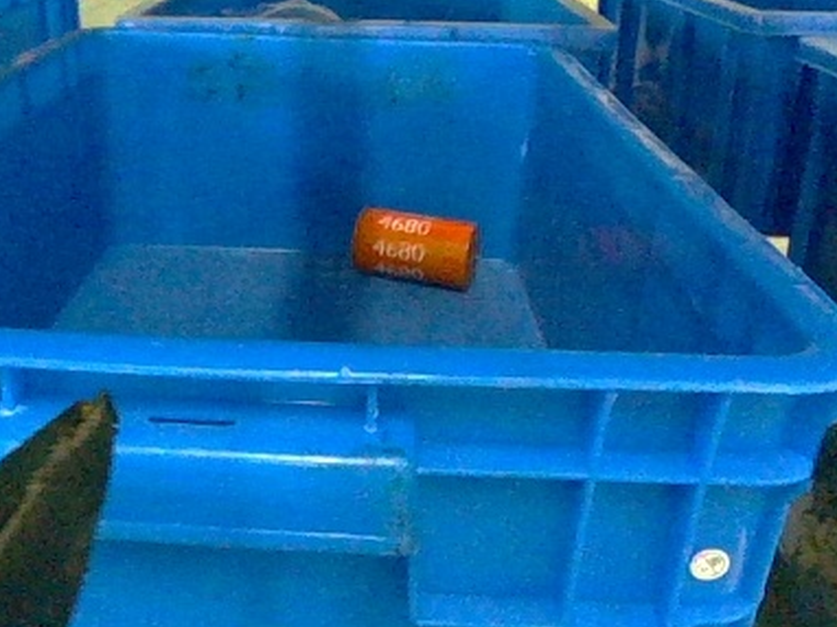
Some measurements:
I'm about to grab the orange cap at [430, 251]. How wide is it?
1.7 in
The orange cap at [430, 251] — how long is it?
3.2 in
Give an estimate of the distance between the blue crate at [483, 481] and the orange cap at [430, 251].
14.2 in
